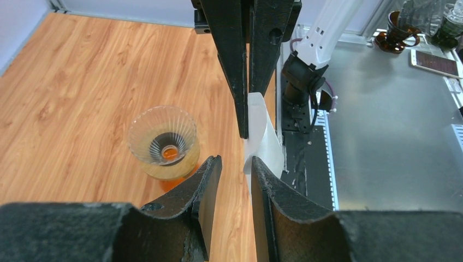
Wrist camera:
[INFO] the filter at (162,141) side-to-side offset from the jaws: 11.8 cm to the left
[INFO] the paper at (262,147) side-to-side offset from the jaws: 2.1 cm to the right
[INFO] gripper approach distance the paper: 1.7 cm
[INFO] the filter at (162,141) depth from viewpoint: 38.7 cm
